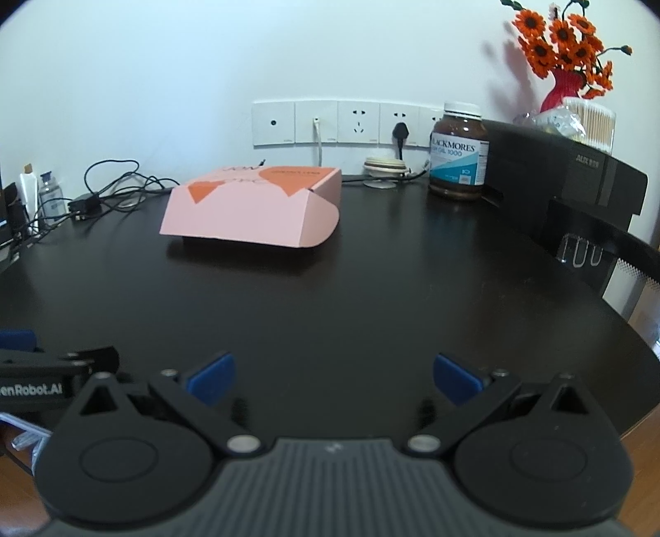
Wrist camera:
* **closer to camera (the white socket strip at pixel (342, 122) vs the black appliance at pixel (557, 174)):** the black appliance
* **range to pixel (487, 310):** 0.219m
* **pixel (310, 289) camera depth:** 0.245m
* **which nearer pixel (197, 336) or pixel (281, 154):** pixel (197, 336)
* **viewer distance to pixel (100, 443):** 0.045m
